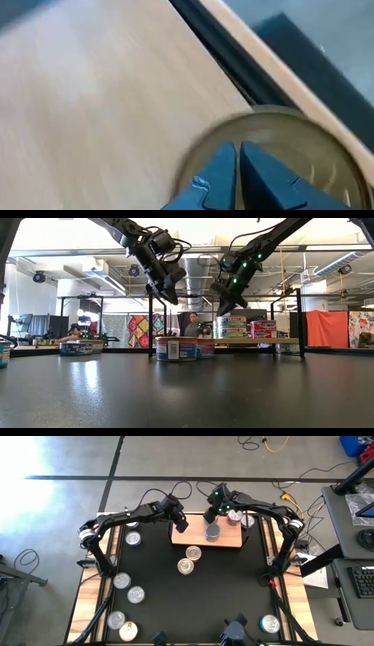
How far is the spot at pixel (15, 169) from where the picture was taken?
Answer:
approx. 21.6 cm
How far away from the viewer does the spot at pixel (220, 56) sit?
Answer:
approx. 23.8 cm
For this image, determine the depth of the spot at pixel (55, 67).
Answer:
approx. 23.5 cm
